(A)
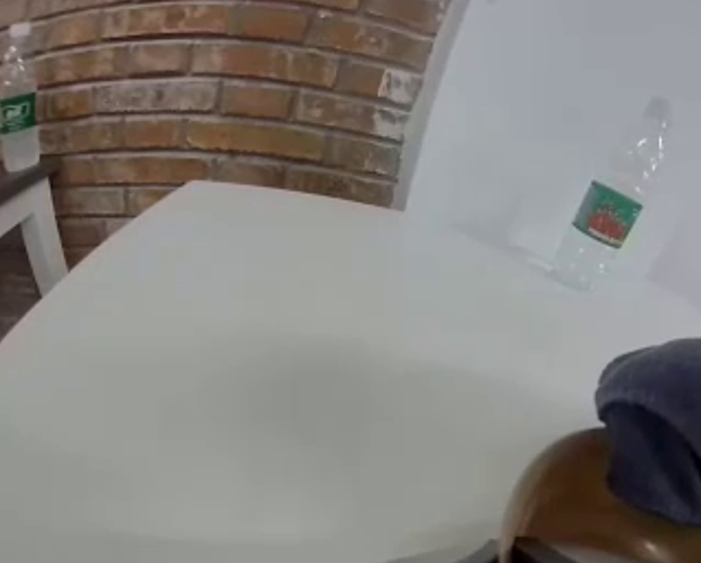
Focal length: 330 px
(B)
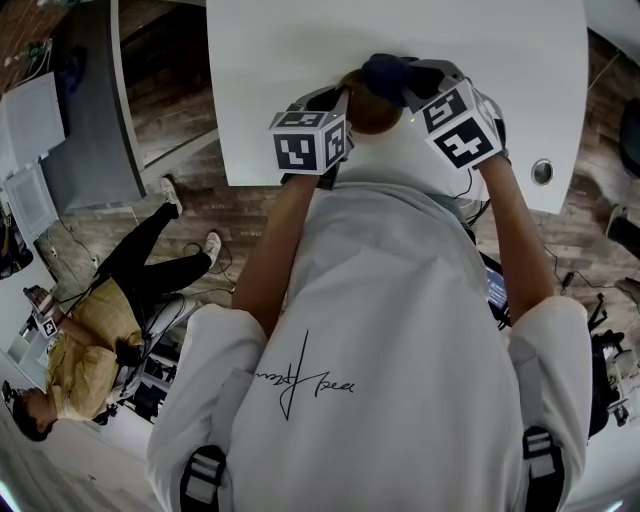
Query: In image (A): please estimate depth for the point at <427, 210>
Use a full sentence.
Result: As far as I can tell, the point at <427, 210> is 41.4 cm from the camera.
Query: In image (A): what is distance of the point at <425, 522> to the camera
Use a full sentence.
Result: Seen from the camera, the point at <425, 522> lies at a depth of 10.9 cm.
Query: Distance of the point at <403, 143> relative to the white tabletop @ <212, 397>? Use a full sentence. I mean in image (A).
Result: Measured point to point, the white tabletop @ <212, 397> and the point at <403, 143> are 50.1 cm apart.
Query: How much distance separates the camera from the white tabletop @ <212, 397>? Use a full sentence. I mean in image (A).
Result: The distance between the camera and the white tabletop @ <212, 397> comes out to 16.2 cm.
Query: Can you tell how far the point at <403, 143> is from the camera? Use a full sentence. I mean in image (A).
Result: Relative to the camera, the point at <403, 143> sits at a depth of 55.3 cm.
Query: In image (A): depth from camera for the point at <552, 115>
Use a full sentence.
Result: The depth of the point at <552, 115> is 33.9 cm.
